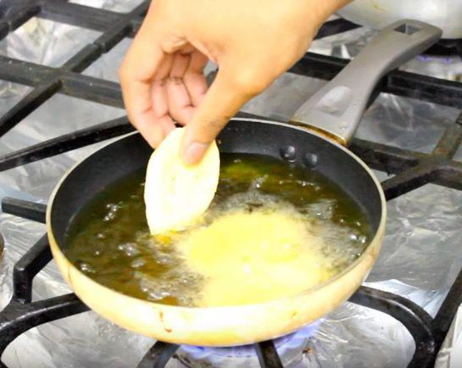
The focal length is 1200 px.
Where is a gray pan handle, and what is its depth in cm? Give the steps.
Location: (364, 79)
Opposite edges: (311, 127), (426, 23)
Span in pixels = sqrt((426 - 311)**2 + (127 - 23)**2) = 155 px
Physical span ~ 11.6 cm
Distance from the camera = focal length * physical span / span in pixels = 1200 * 11.6 / 155 = 89.8 cm
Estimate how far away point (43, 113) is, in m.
1.051
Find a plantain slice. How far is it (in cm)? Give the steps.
Location: (178, 186)
Opposite edges: (160, 233), (184, 129)
Span in pixels = sqrt((184 - 160)**2 + (233 - 129)**2) = 107 px
Physical span ~ 6.9 cm
Distance from the camera = focal length * physical span / span in pixels = 1200 * 6.9 / 107 = 77.4 cm
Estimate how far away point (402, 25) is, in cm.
98.7
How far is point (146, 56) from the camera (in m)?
0.805
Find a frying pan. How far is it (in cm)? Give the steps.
Location: (252, 140)
Opposite edges: (99, 312), (440, 34)
Span in pixels = sqrt((440 - 99)**2 + (312 - 34)**2) = 440 px
Physical span ~ 30.1 cm
Distance from the camera = focal length * physical span / span in pixels = 1200 * 30.1 / 440 = 82.1 cm
